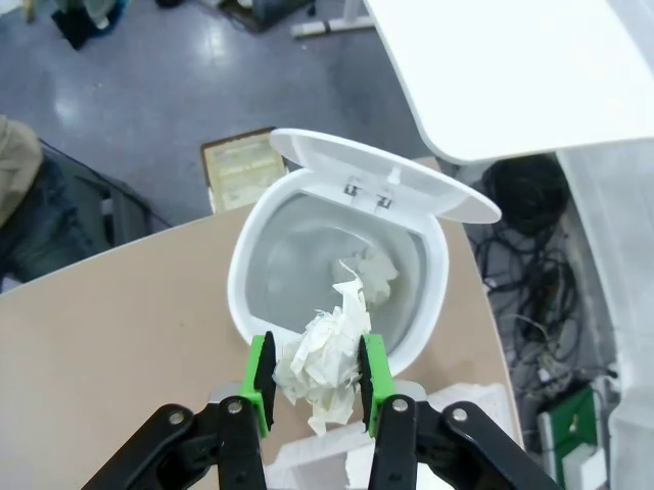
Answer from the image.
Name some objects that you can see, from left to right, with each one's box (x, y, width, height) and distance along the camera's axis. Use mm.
- white table: [366, 0, 288, 164], 421 mm
- black cable bundle: [475, 155, 106, 210], 1264 mm

